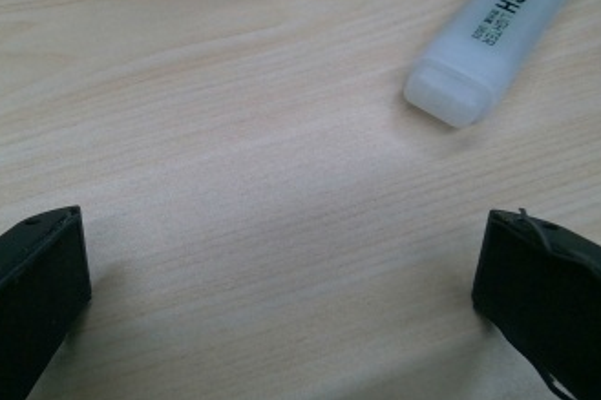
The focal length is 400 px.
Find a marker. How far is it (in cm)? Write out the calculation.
Pixel: (466, 68)
Edge pixels: (454, 18), (521, 62)
Size in pixels = sqrt((521 - 454)^2 + (62 - 18)^2) = 80 px
Actual size: about 2.3 cm
Distance from the camera = focal length * actual size / size in pixels = 400 * 2.3 / 80 = 11.5 cm
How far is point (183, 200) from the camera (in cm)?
11.1
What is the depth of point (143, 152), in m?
0.115
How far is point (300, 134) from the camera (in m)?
0.119
